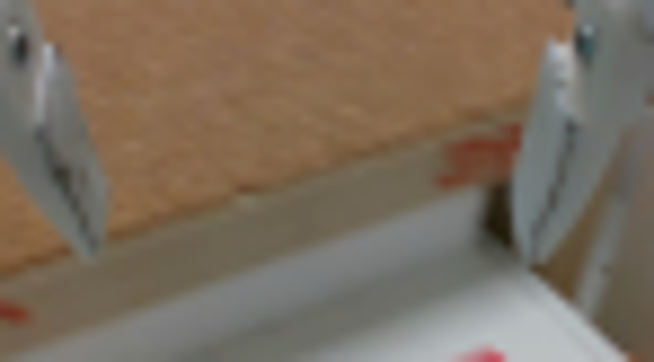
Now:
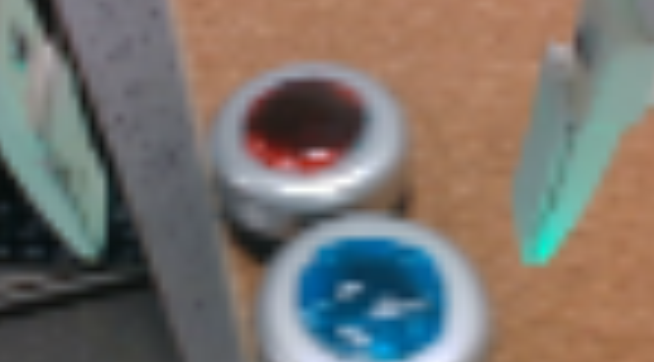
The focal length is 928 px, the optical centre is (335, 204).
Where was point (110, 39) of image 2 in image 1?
out of view
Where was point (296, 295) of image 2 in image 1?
out of view
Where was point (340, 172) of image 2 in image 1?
out of view
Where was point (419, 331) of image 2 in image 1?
out of view
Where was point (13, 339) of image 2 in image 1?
out of view
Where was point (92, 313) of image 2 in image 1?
out of view
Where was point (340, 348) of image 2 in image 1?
out of view
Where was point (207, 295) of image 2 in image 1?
out of view
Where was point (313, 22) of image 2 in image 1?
out of view
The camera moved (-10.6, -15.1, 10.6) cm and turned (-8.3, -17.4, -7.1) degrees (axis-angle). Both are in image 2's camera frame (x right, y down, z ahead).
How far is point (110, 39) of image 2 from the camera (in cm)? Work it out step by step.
Match in image 1: out of view, so can't triangulate
Depth ~ 112.8 cm
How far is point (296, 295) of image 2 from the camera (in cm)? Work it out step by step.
Match in image 1: out of view, so can't triangulate
Depth ~ 25.8 cm
